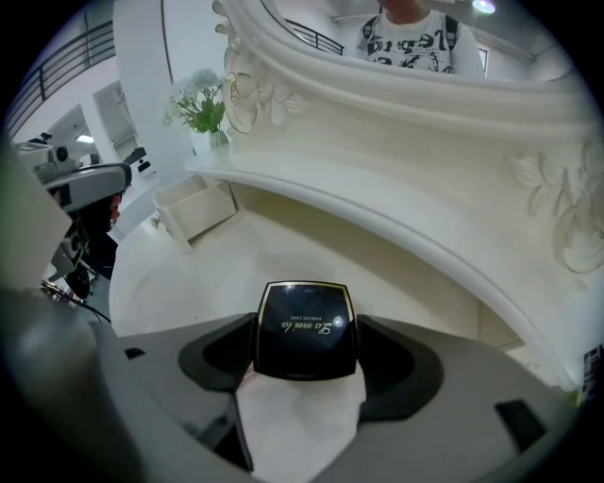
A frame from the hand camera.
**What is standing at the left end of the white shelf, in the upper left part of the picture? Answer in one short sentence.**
It is a vase of pale flowers with green leaves.

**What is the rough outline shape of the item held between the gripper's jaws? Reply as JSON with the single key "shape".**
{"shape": "square"}

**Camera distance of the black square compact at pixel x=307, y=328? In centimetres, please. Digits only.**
9.6

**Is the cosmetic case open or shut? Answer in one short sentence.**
The cosmetic case is shut.

